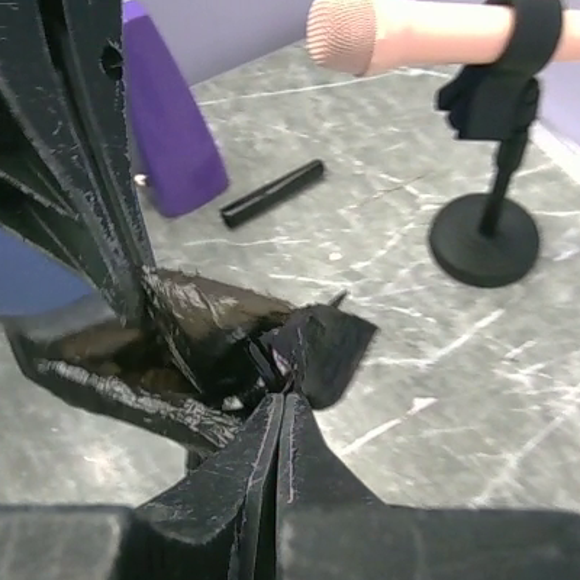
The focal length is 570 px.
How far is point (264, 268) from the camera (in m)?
0.585
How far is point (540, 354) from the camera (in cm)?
51.7
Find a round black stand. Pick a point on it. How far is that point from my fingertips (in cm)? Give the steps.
Where the fingertips would meet: at (284, 408), depth ≈ 14.9 cm
Round black stand: at (495, 254), depth ≈ 55.4 cm
Forward = object depth - fingertip depth = 55.4 - 14.9 = 40.5 cm
Right of the fingertips ≈ 19.0 cm
Down from the fingertips ≈ -9.9 cm
Total distance = √(forward² + right² + down²) = √(40.5² + 19.0² + (-9.9)²) = 45.8 cm
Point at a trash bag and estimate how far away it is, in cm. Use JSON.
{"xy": [215, 347], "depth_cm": 16.6}
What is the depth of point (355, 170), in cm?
63.9
